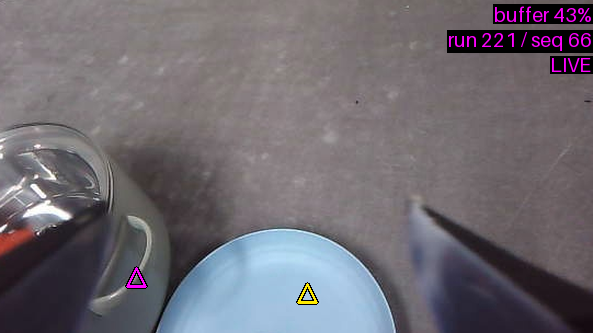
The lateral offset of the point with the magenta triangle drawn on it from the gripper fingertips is 8.6 centimetres to the left.
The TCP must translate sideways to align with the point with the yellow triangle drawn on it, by 4.2 centimetres to the right.
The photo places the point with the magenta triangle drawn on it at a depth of 34.9 centimetres.
